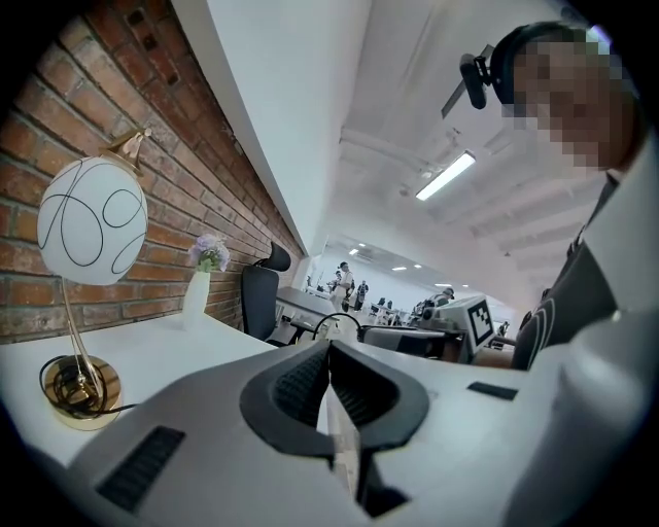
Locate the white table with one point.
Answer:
(175, 345)

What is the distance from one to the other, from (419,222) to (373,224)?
116.5cm

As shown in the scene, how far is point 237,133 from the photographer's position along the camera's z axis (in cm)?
39.6

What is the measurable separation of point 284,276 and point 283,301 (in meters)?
0.753

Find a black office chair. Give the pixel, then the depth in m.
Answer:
[259,299], 0.951 m

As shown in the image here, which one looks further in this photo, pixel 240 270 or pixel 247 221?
pixel 240 270

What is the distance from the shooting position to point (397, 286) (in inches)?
182.51

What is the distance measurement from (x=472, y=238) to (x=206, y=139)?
5199 millimetres

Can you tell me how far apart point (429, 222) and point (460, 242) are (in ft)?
3.514

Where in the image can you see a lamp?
(91, 220)

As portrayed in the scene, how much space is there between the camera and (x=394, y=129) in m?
1.591

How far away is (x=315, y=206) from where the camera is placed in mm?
1899

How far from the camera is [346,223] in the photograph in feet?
10.885

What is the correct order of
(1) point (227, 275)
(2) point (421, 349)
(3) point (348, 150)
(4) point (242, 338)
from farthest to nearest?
(3) point (348, 150), (1) point (227, 275), (4) point (242, 338), (2) point (421, 349)

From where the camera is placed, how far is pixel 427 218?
3314 millimetres

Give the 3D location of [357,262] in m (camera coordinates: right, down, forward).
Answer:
(0.877, -0.026, 4.682)

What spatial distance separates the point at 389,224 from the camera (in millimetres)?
3320

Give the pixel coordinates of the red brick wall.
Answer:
(123, 113)

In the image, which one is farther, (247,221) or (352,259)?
(352,259)

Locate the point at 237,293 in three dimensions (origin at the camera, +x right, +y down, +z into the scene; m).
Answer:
(-0.607, 0.200, 0.938)

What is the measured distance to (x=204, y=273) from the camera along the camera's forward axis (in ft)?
1.382
